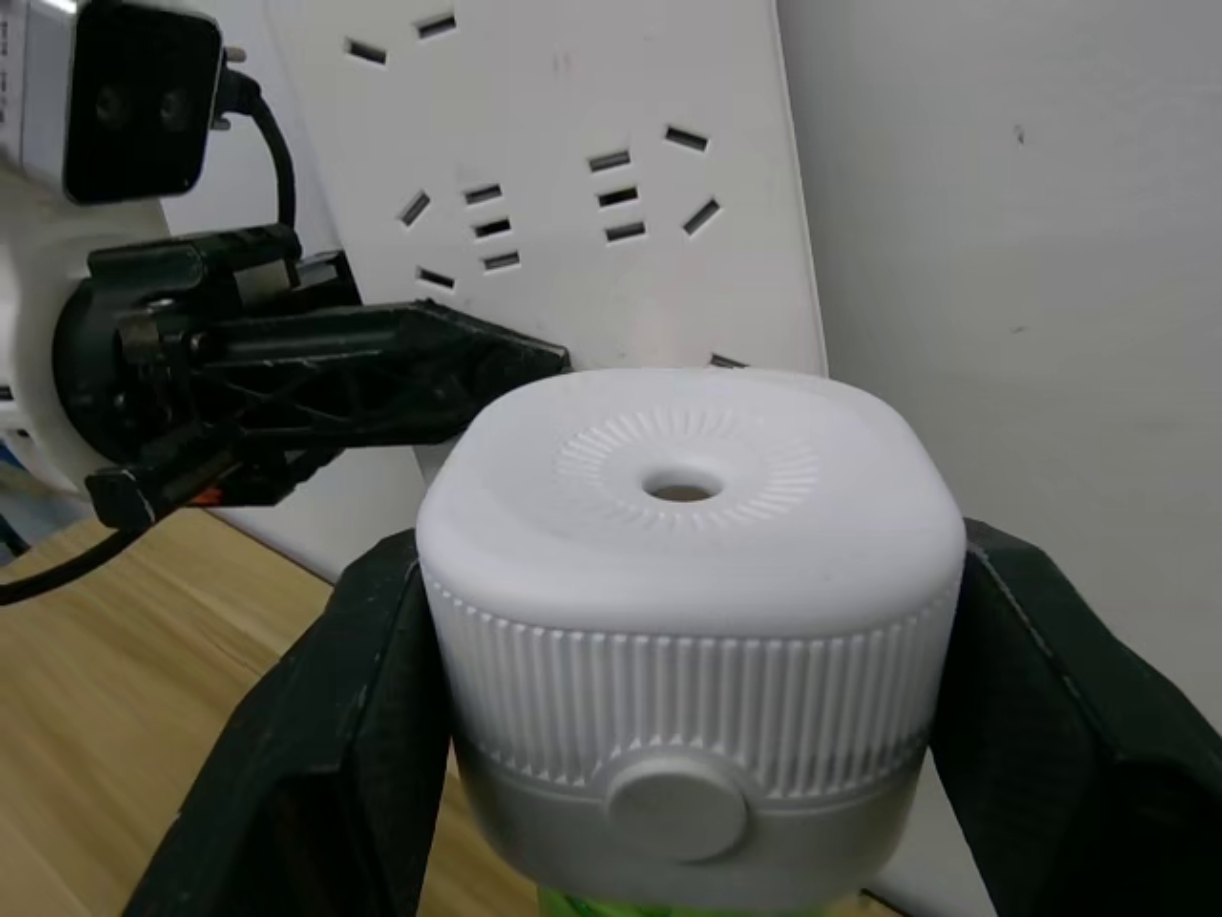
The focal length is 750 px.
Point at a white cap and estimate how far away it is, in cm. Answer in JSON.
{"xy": [694, 572], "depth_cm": 6.6}
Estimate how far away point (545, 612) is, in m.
0.065
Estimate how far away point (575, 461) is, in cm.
8.8
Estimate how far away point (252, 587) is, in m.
0.495
